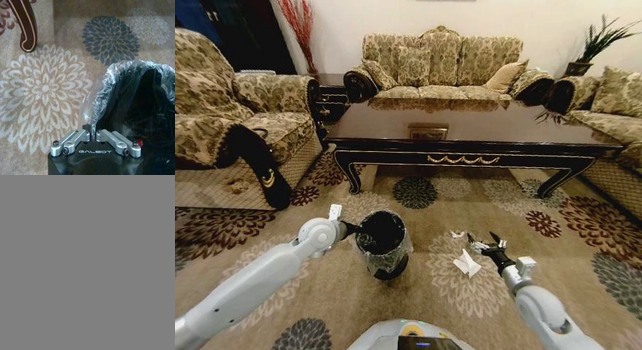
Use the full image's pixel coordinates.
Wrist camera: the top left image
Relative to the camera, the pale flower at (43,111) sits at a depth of 50 cm.
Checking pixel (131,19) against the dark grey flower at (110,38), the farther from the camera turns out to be pixel (131,19).
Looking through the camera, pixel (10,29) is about 67 cm away.
